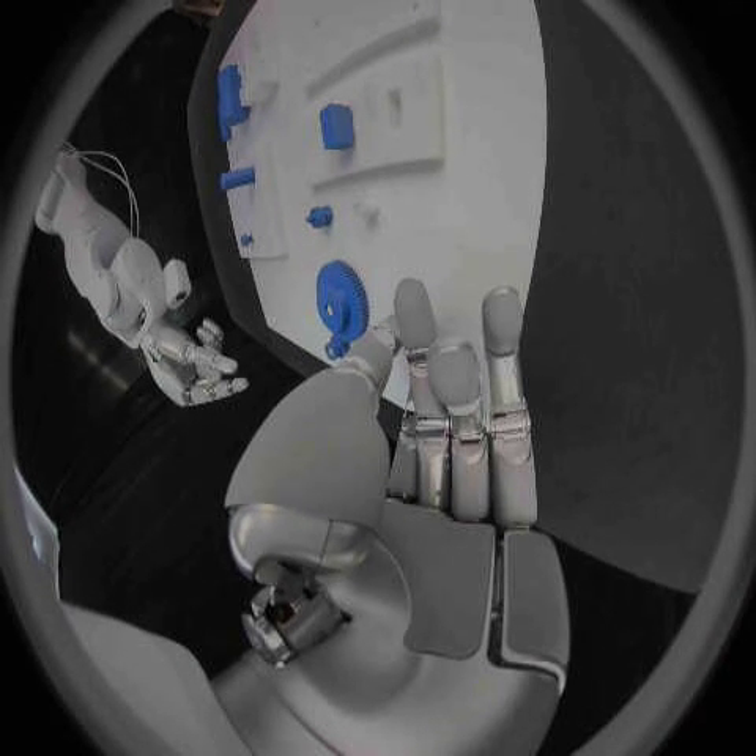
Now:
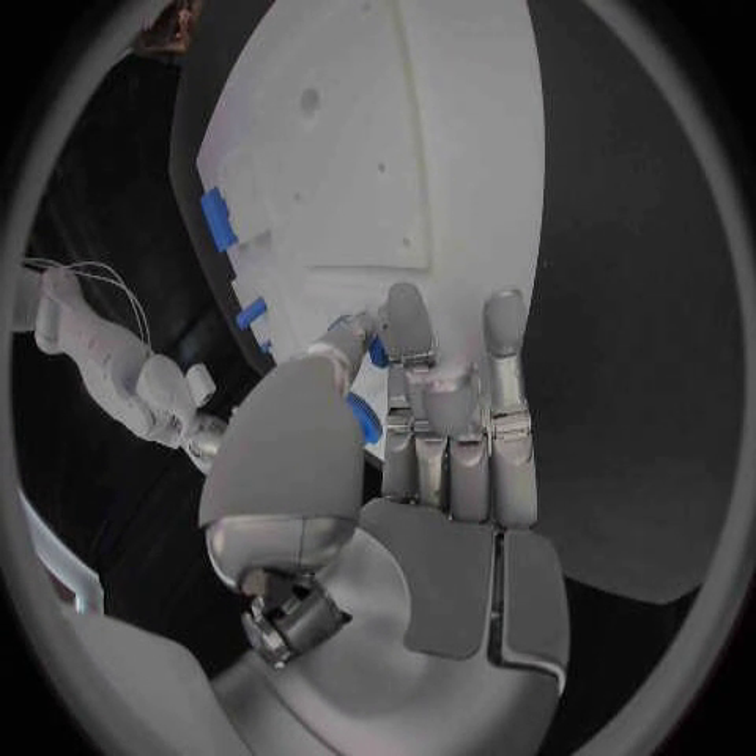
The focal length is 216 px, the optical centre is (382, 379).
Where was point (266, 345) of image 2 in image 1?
[247, 240]
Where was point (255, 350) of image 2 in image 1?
[237, 285]
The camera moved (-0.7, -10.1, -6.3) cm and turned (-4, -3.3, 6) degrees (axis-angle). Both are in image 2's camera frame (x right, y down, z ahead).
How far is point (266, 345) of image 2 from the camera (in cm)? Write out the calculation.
In image 1: (247, 240)
Lens distortion: too large to triangulate
Depth by eye ≈ 28.8 cm
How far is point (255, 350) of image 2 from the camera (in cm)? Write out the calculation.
In image 1: (237, 285)
Lens distortion: too large to triangulate
Depth by eye ≈ 45.0 cm
